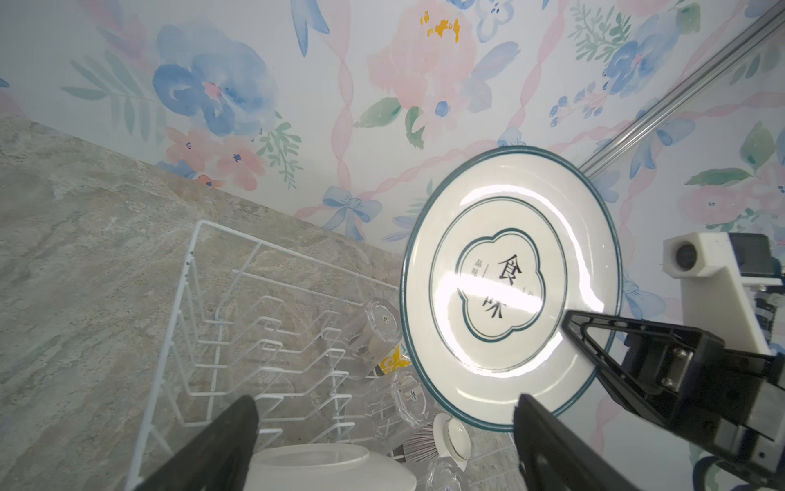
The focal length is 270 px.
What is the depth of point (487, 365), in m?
0.19
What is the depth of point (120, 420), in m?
0.24
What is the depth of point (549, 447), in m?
0.07
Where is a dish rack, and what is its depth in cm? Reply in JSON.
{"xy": [263, 302], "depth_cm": 40.3}
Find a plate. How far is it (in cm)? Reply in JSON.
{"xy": [513, 256], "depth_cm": 19.7}
